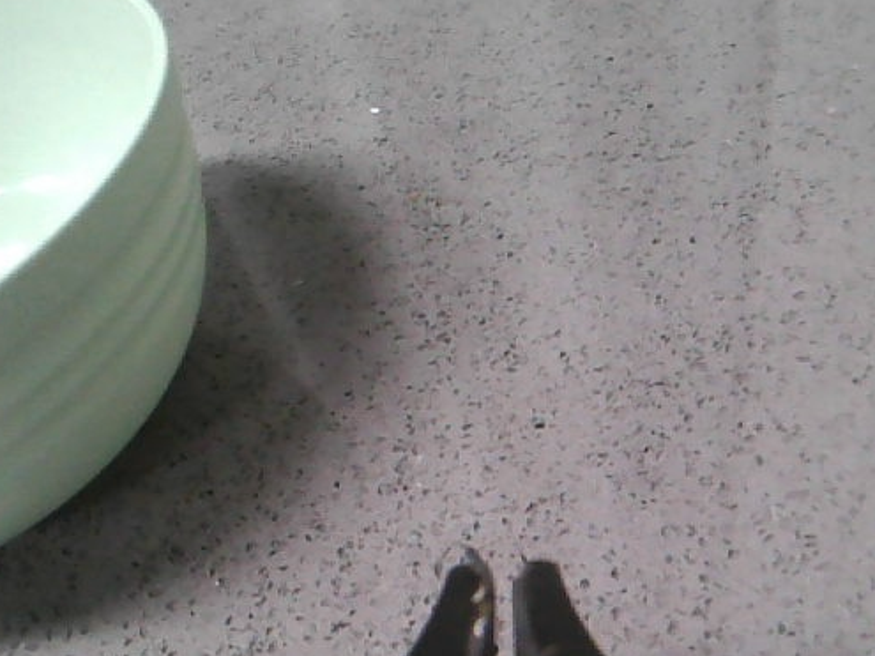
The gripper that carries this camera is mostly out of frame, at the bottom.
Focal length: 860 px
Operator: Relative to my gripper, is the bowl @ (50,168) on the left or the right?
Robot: Left.
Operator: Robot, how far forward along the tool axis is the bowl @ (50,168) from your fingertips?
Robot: ~7.9 inches.
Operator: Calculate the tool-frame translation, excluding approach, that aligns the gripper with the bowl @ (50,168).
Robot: Left 5.7 inches and up 1.5 inches.
